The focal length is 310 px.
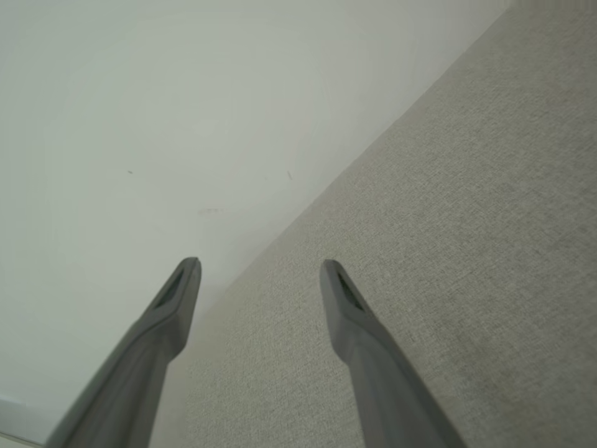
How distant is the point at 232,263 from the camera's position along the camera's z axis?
677 millimetres

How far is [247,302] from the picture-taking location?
0.378 m

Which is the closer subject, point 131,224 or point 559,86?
point 559,86

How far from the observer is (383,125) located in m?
0.553

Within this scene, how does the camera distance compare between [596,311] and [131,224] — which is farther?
[131,224]

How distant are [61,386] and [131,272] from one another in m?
0.558

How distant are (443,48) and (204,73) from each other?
379 mm

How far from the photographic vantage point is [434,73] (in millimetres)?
517

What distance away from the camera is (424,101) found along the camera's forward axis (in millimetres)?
352

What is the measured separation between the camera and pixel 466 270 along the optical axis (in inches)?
7.38

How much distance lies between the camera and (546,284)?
15.4 centimetres

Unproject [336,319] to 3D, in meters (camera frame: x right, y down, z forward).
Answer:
(0.010, 0.026, 0.087)

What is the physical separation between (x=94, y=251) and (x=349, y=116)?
23.42 inches

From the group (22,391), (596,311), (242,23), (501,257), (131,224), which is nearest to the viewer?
(596,311)

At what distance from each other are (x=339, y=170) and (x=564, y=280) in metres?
0.458

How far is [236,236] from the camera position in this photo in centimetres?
64.1

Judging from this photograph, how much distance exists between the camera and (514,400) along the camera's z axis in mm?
138

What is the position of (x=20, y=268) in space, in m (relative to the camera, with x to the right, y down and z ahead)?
(-0.638, 0.103, 0.627)

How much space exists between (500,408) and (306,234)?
24.8 cm

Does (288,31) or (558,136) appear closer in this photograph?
(558,136)

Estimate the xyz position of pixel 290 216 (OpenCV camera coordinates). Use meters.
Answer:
(-0.019, -0.016, 0.626)

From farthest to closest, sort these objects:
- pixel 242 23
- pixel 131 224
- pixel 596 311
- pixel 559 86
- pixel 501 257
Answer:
pixel 131 224 → pixel 242 23 → pixel 559 86 → pixel 501 257 → pixel 596 311

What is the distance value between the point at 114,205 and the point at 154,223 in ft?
0.278
